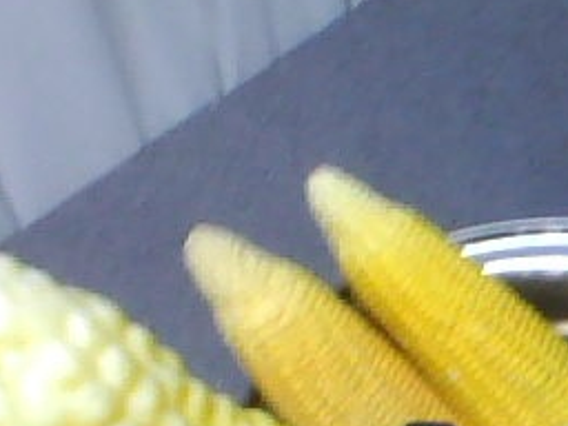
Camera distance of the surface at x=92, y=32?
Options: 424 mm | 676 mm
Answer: 676 mm
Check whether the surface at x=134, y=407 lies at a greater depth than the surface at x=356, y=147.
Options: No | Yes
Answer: No
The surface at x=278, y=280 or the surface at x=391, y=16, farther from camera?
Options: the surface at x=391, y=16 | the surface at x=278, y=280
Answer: the surface at x=391, y=16
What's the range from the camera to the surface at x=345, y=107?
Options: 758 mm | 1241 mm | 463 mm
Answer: 758 mm
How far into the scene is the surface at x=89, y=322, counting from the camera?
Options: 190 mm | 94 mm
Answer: 94 mm
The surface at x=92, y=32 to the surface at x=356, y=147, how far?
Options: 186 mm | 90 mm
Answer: 186 mm
